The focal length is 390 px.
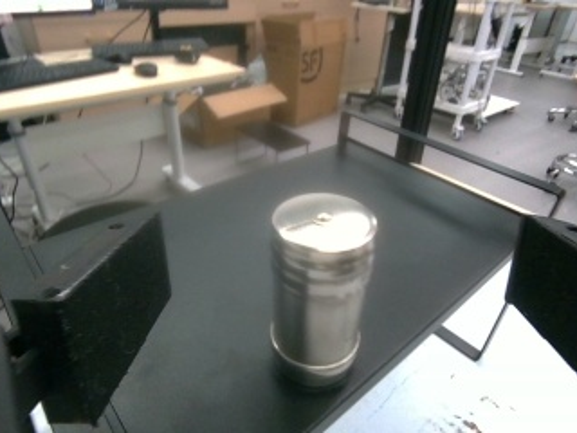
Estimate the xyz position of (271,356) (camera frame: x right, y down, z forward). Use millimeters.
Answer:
(-8, 68, 190)

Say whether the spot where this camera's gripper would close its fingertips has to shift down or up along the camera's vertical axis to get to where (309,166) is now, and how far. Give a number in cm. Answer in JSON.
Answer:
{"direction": "up", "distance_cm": 5.3}

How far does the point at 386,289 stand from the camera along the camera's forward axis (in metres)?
0.231

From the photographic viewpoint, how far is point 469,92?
8.716 ft

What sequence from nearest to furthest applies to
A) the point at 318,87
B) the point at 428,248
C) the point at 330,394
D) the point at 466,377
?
1. the point at 330,394
2. the point at 428,248
3. the point at 466,377
4. the point at 318,87

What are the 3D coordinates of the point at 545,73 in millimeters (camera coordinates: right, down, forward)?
(2893, -1614, 4306)

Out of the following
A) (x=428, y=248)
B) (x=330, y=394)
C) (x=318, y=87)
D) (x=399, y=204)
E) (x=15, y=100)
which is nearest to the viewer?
(x=330, y=394)

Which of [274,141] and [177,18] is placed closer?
[274,141]

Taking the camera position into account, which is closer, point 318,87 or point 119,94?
point 119,94

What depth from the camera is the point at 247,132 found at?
79.29 inches

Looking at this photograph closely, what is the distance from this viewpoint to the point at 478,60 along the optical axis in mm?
2426

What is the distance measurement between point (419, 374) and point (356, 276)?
0.259 meters

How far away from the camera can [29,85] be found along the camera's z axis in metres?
1.121

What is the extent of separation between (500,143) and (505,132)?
24.9 cm

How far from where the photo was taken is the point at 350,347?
170 mm

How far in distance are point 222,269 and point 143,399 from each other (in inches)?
3.45

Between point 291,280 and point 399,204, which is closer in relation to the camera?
point 291,280

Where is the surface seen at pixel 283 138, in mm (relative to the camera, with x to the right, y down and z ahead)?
(-21, -380, 1901)

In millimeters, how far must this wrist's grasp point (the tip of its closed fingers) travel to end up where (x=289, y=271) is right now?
36

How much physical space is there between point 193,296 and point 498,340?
12.68 inches

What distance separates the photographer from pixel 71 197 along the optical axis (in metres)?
1.883

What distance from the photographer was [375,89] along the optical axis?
10.608ft

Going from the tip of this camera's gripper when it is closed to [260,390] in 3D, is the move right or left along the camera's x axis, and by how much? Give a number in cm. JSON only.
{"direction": "left", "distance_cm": 2.5}

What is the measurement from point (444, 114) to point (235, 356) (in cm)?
319.6

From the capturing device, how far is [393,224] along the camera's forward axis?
28.8cm

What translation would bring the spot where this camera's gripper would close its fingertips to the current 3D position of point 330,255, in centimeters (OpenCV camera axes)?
(0.2, 0.6, 2.0)

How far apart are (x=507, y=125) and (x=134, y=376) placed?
3.334 metres
